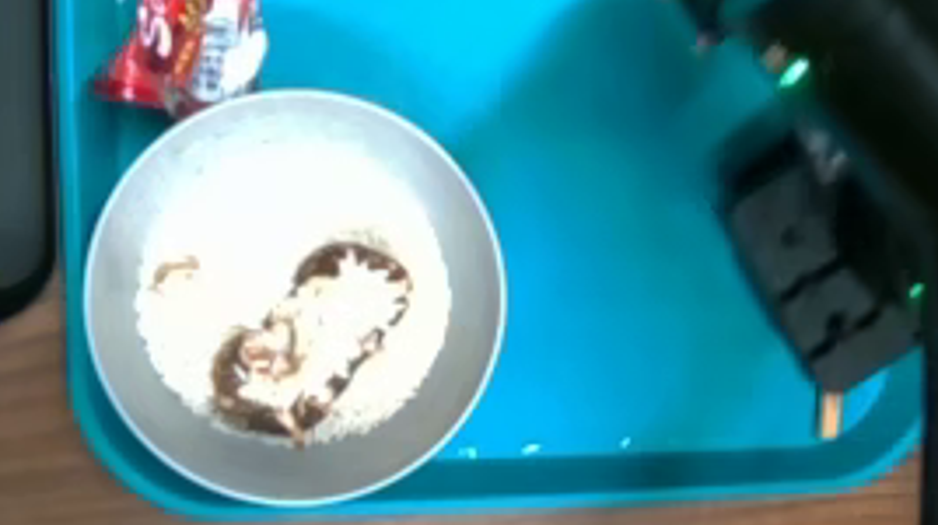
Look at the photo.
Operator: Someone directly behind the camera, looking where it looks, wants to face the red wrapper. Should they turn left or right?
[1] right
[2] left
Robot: 2
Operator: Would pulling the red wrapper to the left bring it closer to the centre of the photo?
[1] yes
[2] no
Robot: 2
